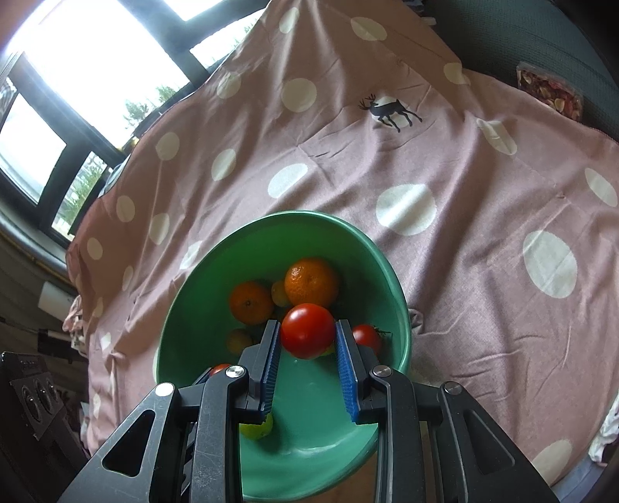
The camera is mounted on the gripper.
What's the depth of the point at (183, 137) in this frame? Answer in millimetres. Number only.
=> 429
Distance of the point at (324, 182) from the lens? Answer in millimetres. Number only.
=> 288
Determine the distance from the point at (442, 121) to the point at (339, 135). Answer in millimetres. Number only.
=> 162
